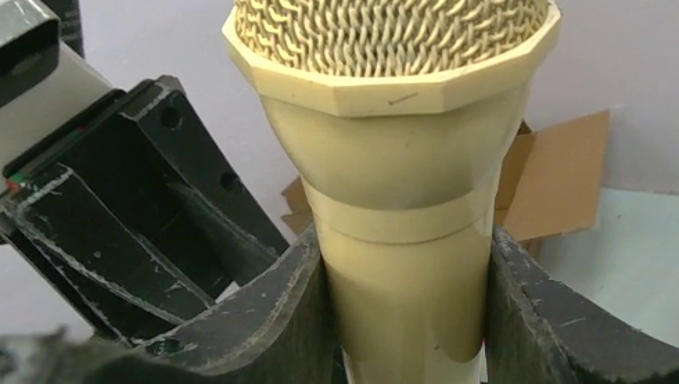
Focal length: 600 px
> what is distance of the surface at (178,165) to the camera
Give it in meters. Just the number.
0.22
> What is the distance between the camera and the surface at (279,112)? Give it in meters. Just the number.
0.09
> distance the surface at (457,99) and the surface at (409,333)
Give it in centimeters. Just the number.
5
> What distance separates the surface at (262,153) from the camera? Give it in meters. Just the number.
0.81
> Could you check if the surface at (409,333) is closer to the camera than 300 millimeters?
yes
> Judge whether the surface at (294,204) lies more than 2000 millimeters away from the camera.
no
